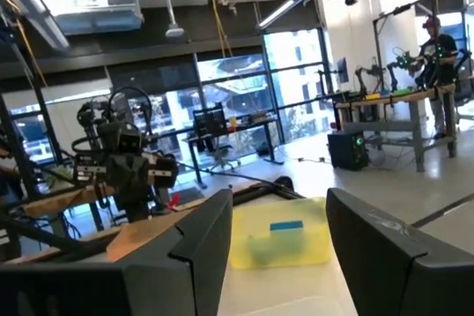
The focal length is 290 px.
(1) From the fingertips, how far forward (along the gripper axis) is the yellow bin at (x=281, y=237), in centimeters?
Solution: 28.5 centimeters ahead.
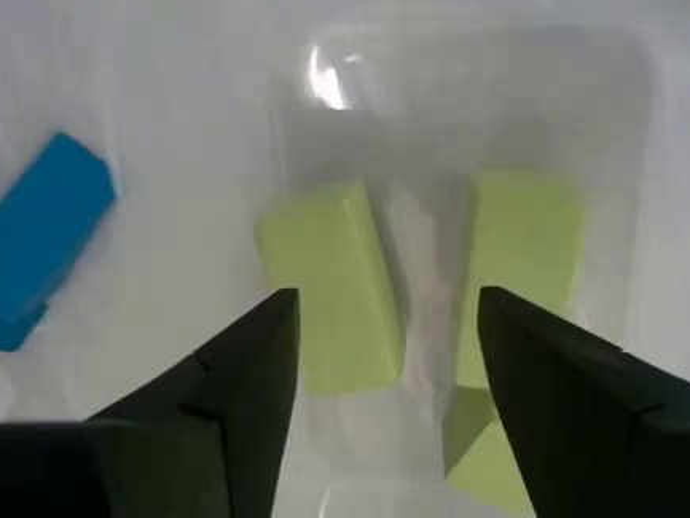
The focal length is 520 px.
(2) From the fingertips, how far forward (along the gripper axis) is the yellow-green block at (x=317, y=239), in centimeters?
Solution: 4.5 centimeters ahead.
